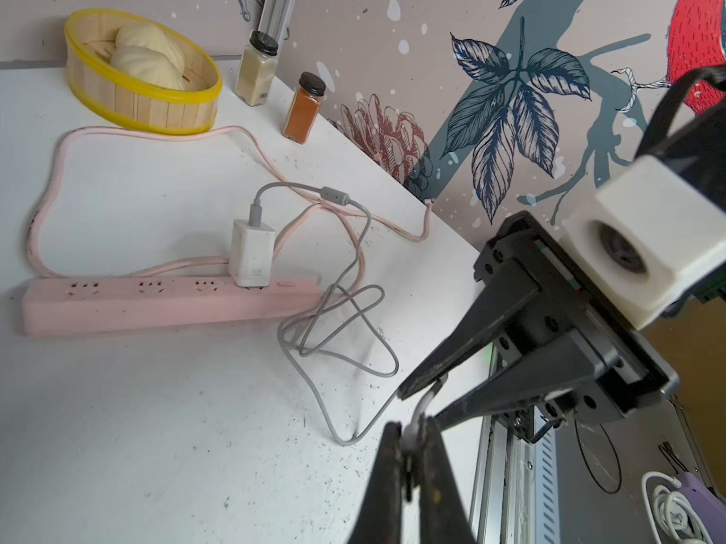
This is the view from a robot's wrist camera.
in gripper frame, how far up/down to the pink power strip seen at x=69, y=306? down: 52 mm
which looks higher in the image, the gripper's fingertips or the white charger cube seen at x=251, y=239 the white charger cube seen at x=251, y=239
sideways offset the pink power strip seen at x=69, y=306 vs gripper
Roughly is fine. left: 248 mm
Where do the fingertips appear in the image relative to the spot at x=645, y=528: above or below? above
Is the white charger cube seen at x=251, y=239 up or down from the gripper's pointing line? down
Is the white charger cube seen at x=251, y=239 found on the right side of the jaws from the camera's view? no
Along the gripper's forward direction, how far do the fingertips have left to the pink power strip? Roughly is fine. 133 mm
